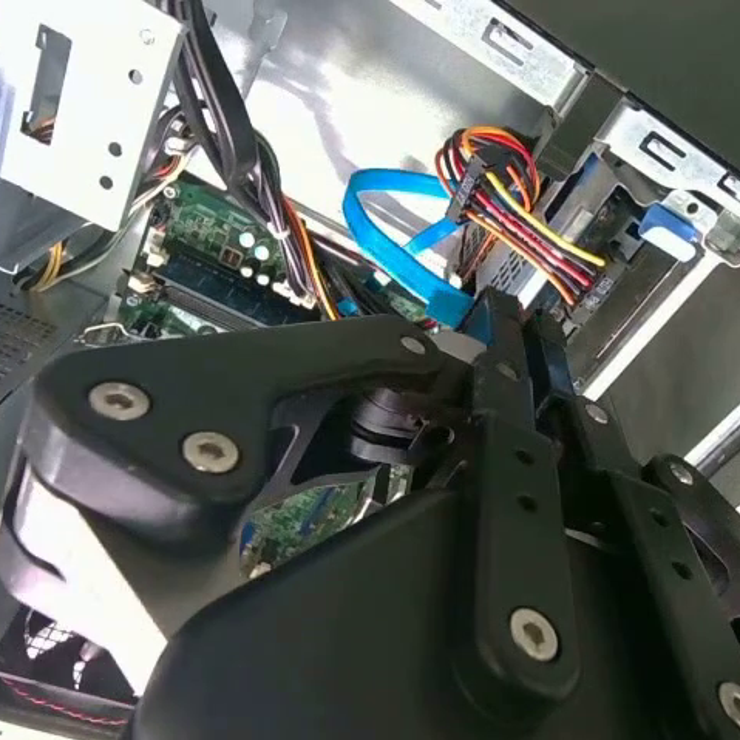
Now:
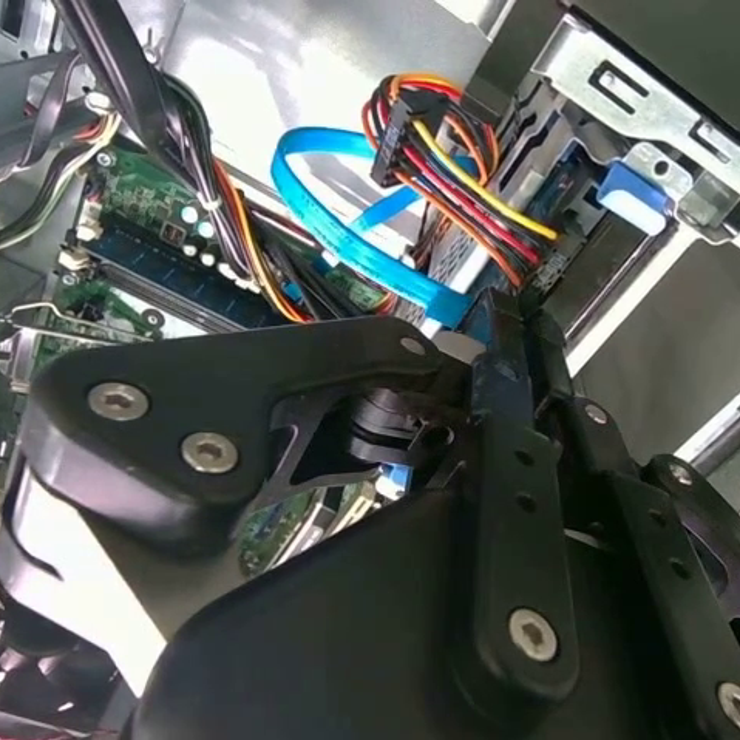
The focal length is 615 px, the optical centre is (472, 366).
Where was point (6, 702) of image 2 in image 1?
[89, 688]
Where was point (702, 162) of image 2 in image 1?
[727, 206]
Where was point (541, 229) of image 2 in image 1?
[591, 257]
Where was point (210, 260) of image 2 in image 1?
[265, 280]
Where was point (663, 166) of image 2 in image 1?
[694, 206]
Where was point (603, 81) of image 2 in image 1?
[650, 146]
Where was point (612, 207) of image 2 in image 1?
[650, 239]
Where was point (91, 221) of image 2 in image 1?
[156, 248]
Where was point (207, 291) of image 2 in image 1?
[263, 308]
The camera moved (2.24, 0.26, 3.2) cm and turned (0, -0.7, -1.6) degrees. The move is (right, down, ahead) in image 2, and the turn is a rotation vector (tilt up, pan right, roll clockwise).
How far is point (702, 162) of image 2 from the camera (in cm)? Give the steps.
In image 1: (727, 206)
Lens distortion: small
Corrected for the turn = (727, 206) rotated by (0, 0.7, 1.6) degrees = (740, 212)
Shift in y = 212 - 162 = 50 px
Pixels from centre = 212 - 366 = -154 px
Depth = (focal length * move down - pixels from centre * move ahead) / shift = (615 * 0.26 - (-154) * 3.2) / 50 = (159.9 - (-492.8)) / 50 = 652.7 / 50 = 13.1 cm
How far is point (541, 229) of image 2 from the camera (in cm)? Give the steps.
In image 1: (591, 257)
Lens distortion: small
Corrected for the turn = (591, 257) rotated by (0, 0.7, 1.6) degrees = (602, 260)
Shift in x = 602 - 541 = 61 px
Pixels from centre = 602 - 472 = 130 px
Depth = (focal length * move right - pixels from centre * move ahead) / shift = (615 * 2.24 - 130 * 3.2) / 61 = (1377.6 - 416) / 61 = 961.6 / 61 = 15.8 cm
